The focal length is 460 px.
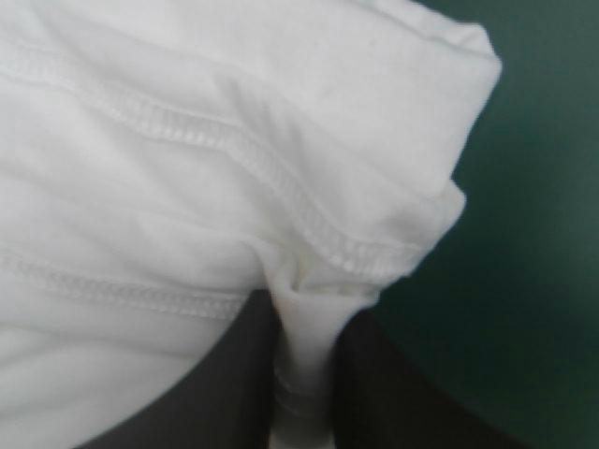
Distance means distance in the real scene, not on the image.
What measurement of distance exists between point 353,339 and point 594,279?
5.8 centimetres

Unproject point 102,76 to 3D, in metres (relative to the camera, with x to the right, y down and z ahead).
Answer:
(-0.054, -0.035, 0.128)

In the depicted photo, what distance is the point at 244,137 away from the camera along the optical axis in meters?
0.120

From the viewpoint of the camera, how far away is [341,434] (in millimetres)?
98

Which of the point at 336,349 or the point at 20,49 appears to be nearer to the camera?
the point at 336,349

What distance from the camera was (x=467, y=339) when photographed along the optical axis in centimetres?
11.8

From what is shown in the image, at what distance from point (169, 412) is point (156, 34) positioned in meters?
0.095

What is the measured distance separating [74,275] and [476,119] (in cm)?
11.4

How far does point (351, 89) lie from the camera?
0.115m

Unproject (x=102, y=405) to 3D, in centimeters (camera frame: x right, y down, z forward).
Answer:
(-5.7, 5.9, 13.5)

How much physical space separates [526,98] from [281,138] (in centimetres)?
5.8

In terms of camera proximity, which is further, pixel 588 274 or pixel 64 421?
pixel 64 421

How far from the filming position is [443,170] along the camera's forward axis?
110mm

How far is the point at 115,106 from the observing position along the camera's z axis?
0.128 m

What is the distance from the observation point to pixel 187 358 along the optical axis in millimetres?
128

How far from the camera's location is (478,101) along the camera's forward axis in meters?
0.110

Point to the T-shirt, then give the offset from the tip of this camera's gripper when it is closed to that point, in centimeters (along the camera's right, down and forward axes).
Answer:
(186, 140), offset (-3.1, -4.9, 0.0)
